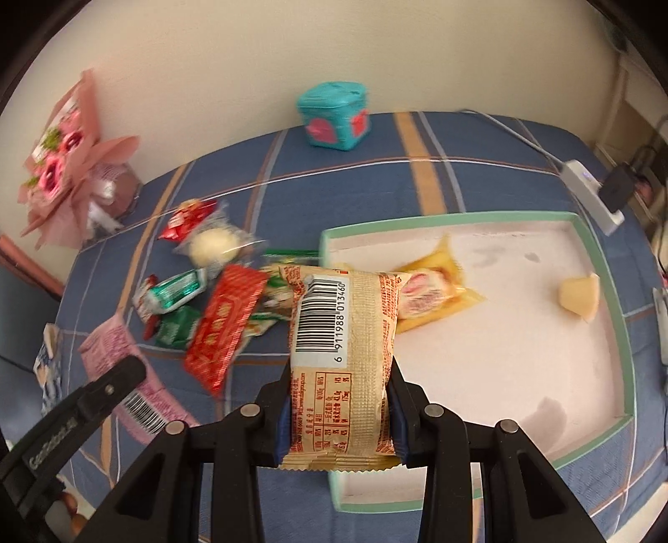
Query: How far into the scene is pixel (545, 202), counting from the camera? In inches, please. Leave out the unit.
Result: 8.8
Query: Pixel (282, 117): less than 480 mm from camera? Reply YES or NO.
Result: YES
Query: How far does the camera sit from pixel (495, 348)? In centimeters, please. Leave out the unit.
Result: 17.8
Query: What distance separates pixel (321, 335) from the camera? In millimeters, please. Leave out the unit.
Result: 93
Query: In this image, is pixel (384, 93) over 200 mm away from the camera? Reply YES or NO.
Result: YES
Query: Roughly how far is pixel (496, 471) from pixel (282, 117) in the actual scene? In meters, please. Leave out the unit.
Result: 0.485
